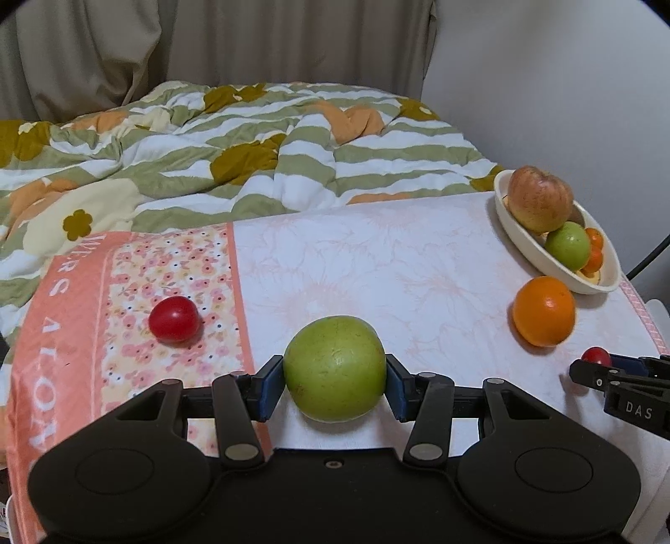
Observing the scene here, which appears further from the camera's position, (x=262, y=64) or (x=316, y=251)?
(x=262, y=64)

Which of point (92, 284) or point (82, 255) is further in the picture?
point (82, 255)

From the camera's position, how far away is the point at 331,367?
0.406ft

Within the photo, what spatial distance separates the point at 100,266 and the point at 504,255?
376 mm

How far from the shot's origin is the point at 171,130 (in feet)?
2.35

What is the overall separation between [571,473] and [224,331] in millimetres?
198

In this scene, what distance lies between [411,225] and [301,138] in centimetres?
47.0

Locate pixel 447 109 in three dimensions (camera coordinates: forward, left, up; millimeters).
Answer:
(1079, -464, 757)

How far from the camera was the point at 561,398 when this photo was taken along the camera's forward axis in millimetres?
196

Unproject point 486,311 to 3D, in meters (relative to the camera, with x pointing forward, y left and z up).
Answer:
(0.238, -0.125, -0.017)

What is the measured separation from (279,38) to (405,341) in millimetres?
1302

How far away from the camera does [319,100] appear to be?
0.83 metres

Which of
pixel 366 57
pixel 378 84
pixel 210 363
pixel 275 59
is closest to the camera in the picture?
pixel 210 363

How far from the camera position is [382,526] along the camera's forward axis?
42mm

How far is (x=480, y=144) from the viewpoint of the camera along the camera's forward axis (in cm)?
98.9

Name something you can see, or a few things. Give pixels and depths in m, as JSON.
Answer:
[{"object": "pale floral cloth", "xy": [377, 260], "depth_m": 0.254}, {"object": "green apple", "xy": [333, 368], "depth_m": 0.123}, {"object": "rumpled green-striped quilt", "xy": [235, 138], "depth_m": 0.685}]

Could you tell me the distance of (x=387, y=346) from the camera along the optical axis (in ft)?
0.68

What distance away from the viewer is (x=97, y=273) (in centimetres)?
20.3
